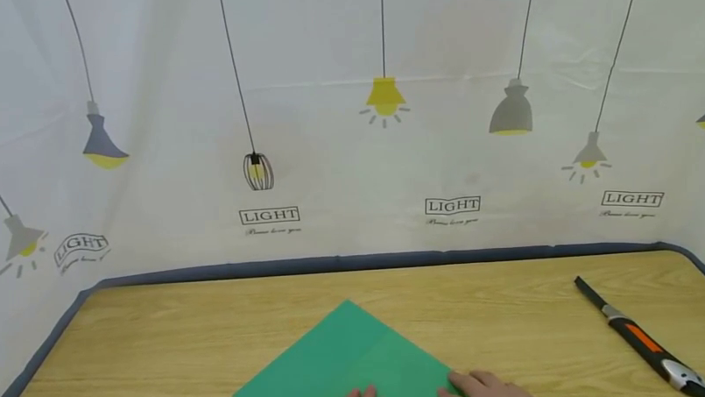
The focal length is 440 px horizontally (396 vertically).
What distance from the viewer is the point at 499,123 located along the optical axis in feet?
2.031

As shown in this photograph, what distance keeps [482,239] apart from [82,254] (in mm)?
631

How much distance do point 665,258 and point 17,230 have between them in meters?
0.948

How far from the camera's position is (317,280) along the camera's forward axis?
741 millimetres

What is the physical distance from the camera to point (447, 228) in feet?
2.404

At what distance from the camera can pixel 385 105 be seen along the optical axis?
0.598m

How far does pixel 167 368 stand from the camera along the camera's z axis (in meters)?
0.639

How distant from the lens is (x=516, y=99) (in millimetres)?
596

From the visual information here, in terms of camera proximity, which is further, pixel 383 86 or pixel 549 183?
pixel 549 183

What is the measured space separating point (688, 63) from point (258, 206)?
646mm

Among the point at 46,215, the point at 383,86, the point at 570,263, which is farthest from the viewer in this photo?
the point at 570,263

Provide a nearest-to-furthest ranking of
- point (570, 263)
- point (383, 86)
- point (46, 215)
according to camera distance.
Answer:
1. point (383, 86)
2. point (46, 215)
3. point (570, 263)

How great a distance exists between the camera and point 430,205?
0.706 m

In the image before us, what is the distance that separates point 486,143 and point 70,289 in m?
0.676

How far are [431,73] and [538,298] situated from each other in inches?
16.25

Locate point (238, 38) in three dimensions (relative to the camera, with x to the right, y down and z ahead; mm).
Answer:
(-142, -220, 537)

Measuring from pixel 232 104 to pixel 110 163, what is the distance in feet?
0.630

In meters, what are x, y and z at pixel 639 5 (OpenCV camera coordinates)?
(0.355, -0.263, 0.494)

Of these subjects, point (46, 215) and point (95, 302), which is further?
point (95, 302)

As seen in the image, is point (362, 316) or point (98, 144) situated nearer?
point (98, 144)

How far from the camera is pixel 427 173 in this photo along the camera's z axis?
2.203ft

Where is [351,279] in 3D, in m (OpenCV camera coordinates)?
(0.000, 0.145, 0.740)

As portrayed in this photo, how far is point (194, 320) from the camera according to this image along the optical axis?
70.4 centimetres
